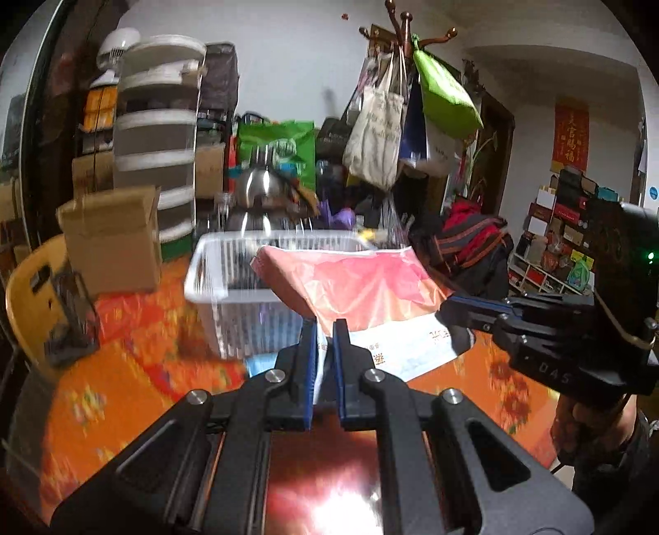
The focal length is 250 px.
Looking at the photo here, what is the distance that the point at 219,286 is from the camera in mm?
465

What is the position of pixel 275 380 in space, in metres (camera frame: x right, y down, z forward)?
(-0.016, 0.041, 0.077)

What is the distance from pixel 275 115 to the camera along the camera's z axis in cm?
130.2

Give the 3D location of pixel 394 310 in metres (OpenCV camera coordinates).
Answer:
(0.047, 0.034, 0.159)

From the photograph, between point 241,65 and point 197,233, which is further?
point 241,65

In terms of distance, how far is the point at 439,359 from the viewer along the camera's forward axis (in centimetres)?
14.2

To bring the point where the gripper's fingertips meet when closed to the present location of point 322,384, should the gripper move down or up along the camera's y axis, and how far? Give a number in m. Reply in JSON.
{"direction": "down", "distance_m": 0.027}

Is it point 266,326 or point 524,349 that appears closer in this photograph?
point 524,349

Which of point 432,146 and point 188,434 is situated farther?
point 432,146

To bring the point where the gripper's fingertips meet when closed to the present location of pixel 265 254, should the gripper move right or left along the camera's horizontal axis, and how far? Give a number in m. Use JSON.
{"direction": "left", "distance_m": 0.038}

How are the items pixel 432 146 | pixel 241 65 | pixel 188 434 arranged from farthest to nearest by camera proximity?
pixel 241 65, pixel 432 146, pixel 188 434

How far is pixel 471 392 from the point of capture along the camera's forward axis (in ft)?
0.995

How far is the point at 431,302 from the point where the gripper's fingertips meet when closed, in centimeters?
9.1

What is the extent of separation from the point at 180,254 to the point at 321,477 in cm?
61.5

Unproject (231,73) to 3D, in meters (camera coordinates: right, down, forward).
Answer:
(-0.402, -0.819, 0.840)

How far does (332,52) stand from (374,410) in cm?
184.2

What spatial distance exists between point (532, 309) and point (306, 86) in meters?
1.618

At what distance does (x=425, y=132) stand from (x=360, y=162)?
11.29 inches

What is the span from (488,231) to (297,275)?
3.069ft

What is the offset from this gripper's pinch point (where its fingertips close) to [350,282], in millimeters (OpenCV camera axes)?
(18, -20, 34)

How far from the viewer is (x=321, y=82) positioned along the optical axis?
4.321 feet

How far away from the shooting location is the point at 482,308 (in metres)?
0.145

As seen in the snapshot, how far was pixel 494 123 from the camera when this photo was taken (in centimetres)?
206.7

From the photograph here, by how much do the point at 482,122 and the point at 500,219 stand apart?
1.932 meters

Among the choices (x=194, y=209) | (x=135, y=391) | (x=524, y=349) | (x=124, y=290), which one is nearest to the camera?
(x=524, y=349)

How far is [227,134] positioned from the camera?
0.938 m

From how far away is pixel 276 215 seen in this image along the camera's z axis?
53.2cm
